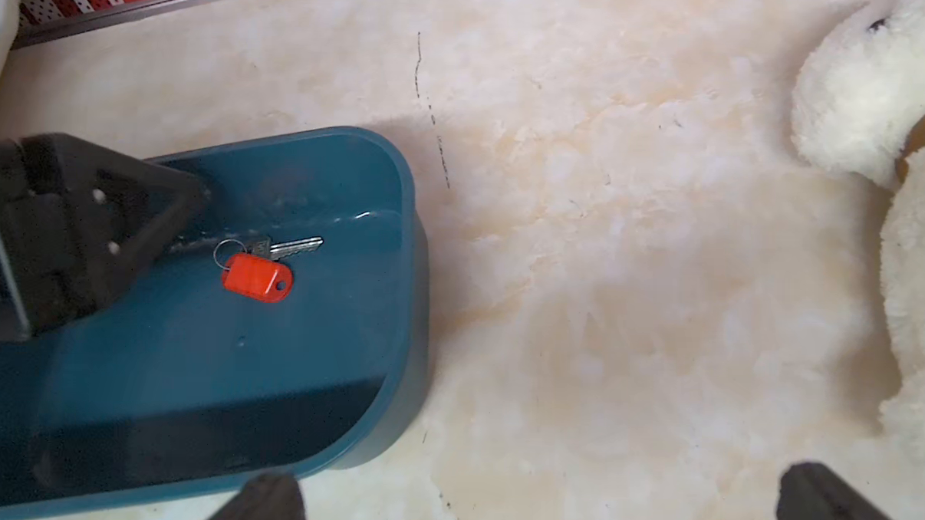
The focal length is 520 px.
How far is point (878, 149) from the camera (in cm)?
25.9
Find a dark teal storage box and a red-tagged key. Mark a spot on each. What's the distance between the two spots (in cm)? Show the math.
Dark teal storage box: at (200, 387), depth ≈ 29.0 cm
Red-tagged key: at (261, 278), depth ≈ 30.8 cm
Gap in the image plane ≈ 6.1 cm
Depth gap = 30.8 - 29.0 = 1.8 cm
Total distance = √(gap in the image plane² + depth gap²) = √(6.1² + 1.8²) = 6.4 cm
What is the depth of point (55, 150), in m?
0.193
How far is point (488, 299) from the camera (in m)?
0.297
